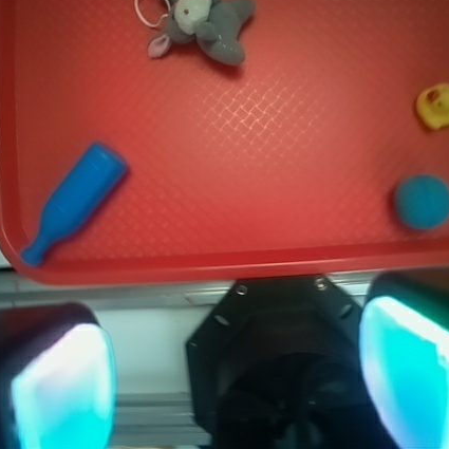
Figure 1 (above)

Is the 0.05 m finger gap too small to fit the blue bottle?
no
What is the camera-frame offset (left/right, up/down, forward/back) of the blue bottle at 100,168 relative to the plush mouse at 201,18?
0.073 m left, then 0.101 m down, then 0.014 m forward
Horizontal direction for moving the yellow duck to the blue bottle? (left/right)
left
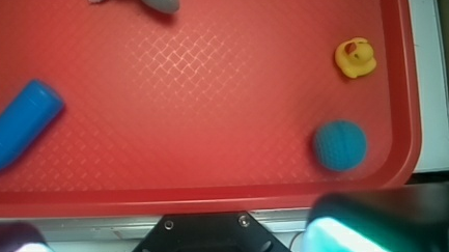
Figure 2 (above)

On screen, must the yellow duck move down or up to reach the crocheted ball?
down
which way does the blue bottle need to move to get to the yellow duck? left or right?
right
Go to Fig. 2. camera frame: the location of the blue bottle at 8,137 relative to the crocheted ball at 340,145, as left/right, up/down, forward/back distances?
0.251 m left, then 0.006 m up, then 0.003 m back
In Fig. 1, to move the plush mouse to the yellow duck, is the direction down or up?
down
